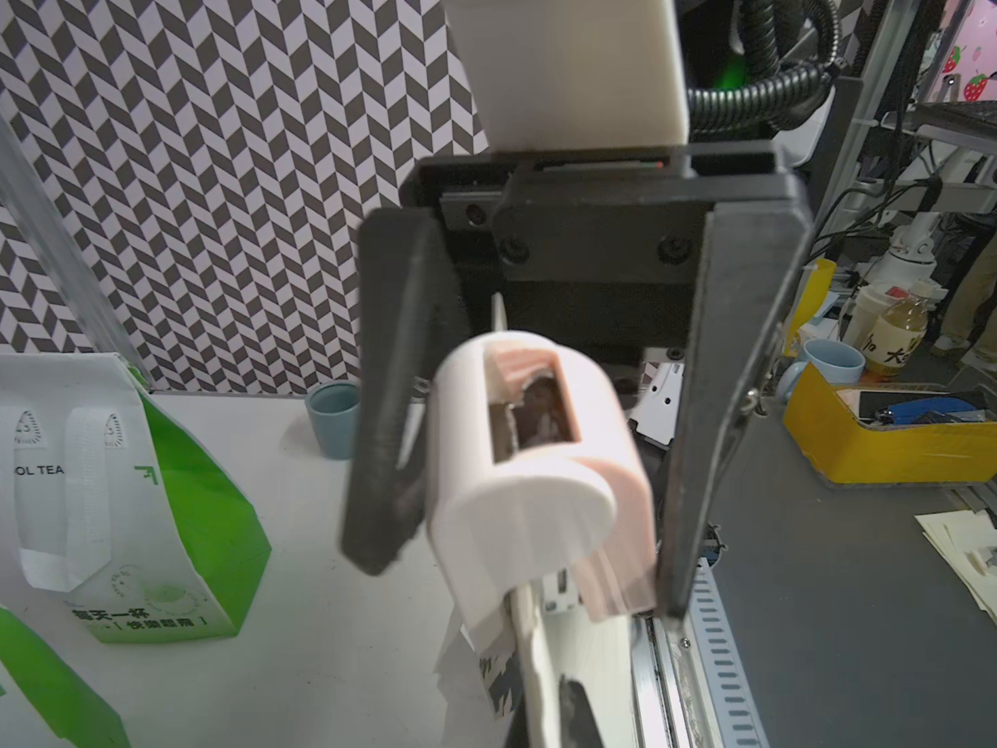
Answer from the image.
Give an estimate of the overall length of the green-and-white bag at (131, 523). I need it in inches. 10.0 in
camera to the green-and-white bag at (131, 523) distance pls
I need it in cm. 34.7 cm
